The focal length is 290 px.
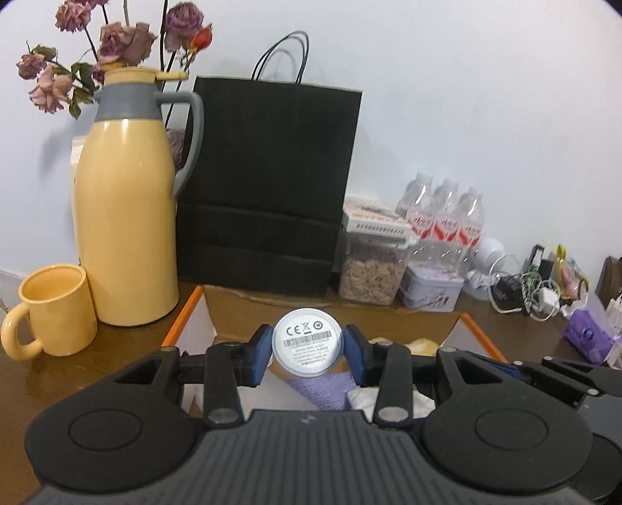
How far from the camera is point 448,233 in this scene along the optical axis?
1.716 feet

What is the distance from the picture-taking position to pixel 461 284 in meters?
0.474

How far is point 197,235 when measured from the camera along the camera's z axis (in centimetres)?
43.7

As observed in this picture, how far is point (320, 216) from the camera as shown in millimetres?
430

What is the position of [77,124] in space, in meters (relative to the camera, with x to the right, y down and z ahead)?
(-0.508, -0.295, 0.432)

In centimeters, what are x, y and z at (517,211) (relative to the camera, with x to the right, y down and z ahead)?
(50.4, -11.5, 56.7)

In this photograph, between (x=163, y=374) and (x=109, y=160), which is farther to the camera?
(x=109, y=160)

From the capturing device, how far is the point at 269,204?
1.400 ft

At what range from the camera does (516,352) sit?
1.255ft

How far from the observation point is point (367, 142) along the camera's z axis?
0.504 metres

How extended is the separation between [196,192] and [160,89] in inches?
6.92

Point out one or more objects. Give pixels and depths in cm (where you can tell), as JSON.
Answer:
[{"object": "purple cloth", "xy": [322, 392], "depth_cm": 24.4}, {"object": "tall yellow thermos jug", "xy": [124, 218], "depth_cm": 27.3}, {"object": "yellow mug", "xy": [58, 311]}, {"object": "open orange cardboard box", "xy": [182, 316], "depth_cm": 25.1}]

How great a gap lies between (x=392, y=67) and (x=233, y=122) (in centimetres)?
31.9

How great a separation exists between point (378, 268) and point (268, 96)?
0.312 metres

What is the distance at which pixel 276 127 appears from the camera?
15.27 inches

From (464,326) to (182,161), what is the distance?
0.461 meters

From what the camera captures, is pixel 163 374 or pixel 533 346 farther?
pixel 533 346

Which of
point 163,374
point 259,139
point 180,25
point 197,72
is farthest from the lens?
point 197,72
